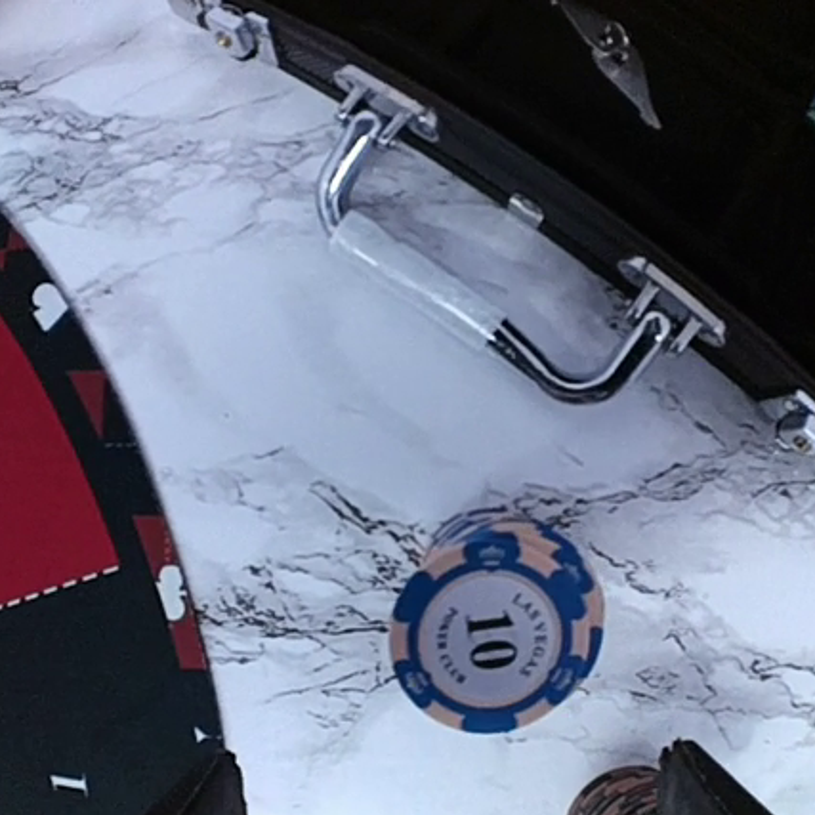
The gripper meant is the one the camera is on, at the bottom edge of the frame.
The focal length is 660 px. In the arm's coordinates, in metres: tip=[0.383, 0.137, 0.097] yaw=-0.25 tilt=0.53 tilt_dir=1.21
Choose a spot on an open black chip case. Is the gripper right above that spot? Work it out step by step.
Open black chip case: at (749, 229)
Going straight down, the gripper lands at: (442, 726)
Error right in the image ≈ 0.094 m
Error up in the image ≈ 0.122 m
Image right, in the arm's axes = (cos(yaw), sin(yaw)) = (cos(-0.25), sin(-0.25)) = (0.969, -0.247)
Image up, in the arm's axes = (-sin(yaw), cos(yaw)) = (0.247, 0.969)
Move = error right × image right + error up × image up = 0.094 × (0.969, -0.247) + 0.122 × (0.247, 0.969) = (0.121, 0.095) m
New position = tip + move = (0.383, 0.137) + (0.121, 0.095) = (0.504, 0.232) m
Distance to move = √(0.121² + 0.095²) = 0.154 m
Lined up (within 0.02 m)? 0.154 ≥ 0.02, so no
